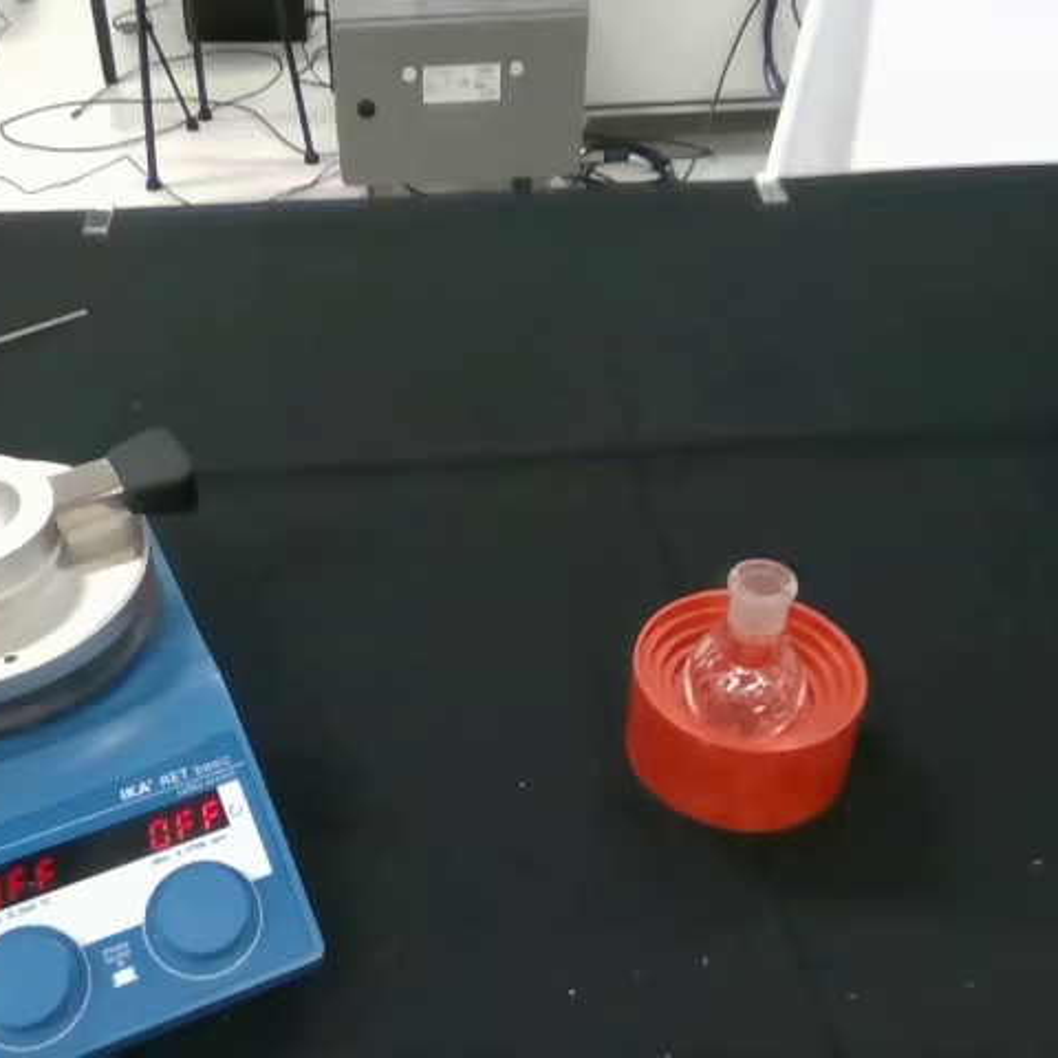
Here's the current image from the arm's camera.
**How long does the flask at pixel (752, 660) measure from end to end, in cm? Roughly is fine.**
Roughly 8 centimeters

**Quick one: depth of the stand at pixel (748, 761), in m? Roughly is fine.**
Roughly 0.53 meters

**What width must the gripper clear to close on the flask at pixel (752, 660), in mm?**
Roughly 41 millimeters

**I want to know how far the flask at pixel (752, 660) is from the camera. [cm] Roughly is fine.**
Roughly 55 centimeters

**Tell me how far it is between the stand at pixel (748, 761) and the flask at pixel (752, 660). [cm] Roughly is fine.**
Roughly 4 centimeters

